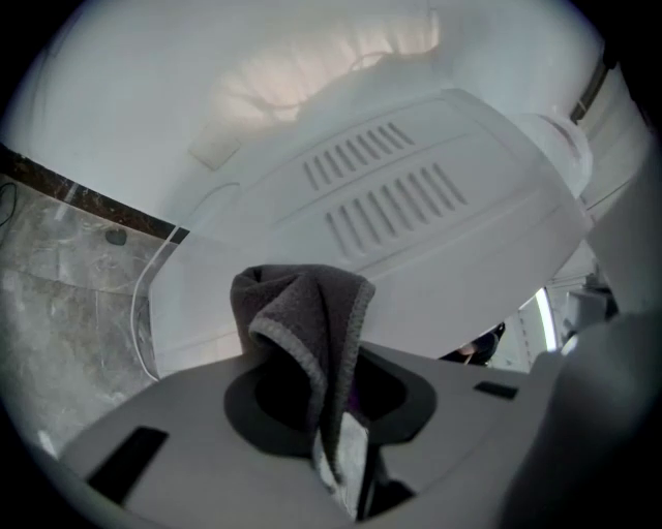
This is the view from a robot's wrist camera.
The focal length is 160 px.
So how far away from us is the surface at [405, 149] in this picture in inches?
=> 5.1
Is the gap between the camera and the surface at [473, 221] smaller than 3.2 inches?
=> no
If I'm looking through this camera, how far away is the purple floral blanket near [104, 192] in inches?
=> no purple floral blanket in this image
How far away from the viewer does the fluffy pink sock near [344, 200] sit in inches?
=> can't see any fluffy pink sock
